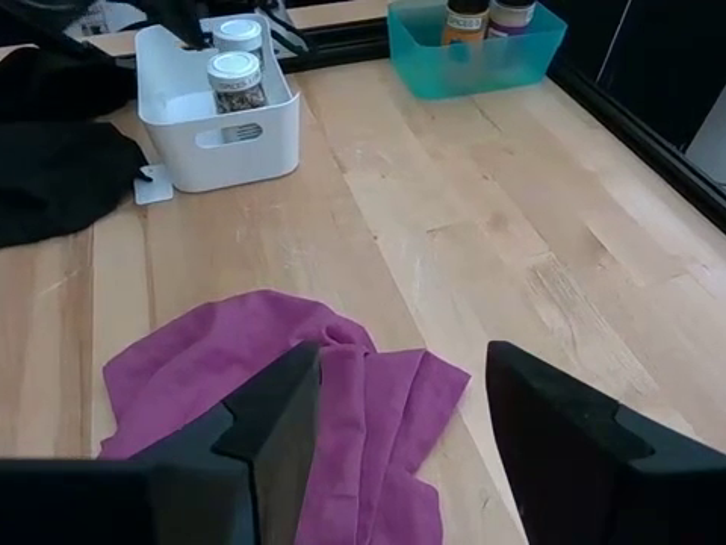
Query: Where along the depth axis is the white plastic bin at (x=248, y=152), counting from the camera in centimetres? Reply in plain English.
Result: Depth: 44.9 cm.
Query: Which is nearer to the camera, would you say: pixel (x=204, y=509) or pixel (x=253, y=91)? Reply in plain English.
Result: Pixel (x=204, y=509) is in front.
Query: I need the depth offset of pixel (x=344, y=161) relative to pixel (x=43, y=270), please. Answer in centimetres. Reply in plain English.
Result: Around 9.7 cm deeper.
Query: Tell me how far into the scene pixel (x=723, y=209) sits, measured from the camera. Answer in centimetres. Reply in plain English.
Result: Roughly 43.4 cm from the viewpoint.
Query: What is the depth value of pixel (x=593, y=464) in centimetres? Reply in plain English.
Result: Its depth is about 6.5 cm.
